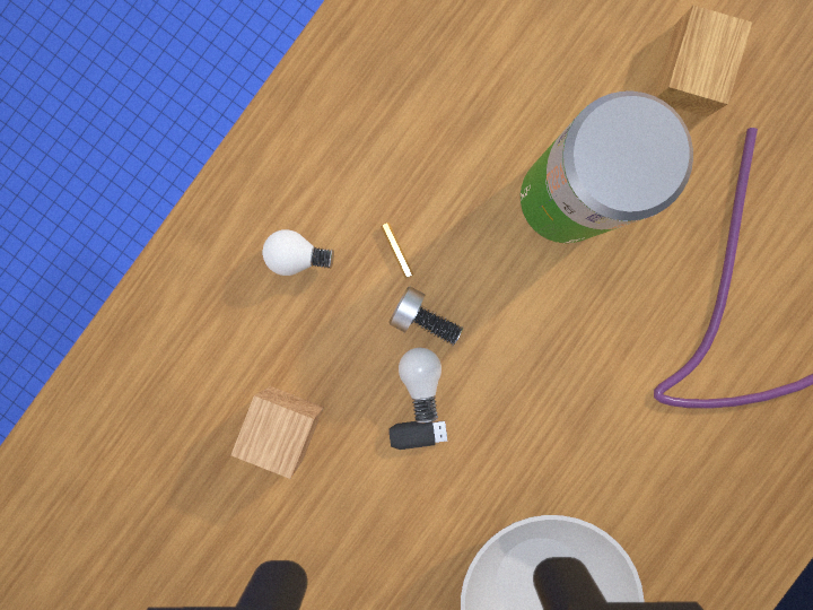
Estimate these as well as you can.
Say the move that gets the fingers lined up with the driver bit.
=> Left by 1.4 cm and up by 9.0 cm.
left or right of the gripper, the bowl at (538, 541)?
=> Right.
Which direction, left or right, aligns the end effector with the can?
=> Right.
